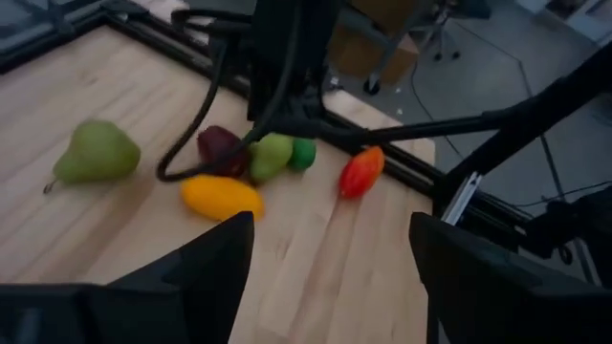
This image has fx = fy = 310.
The approach-axis offset between the TCP and the pear near 100,158 is twenty-five centimetres.
The pear near 100,158 is positioned to the gripper's left.
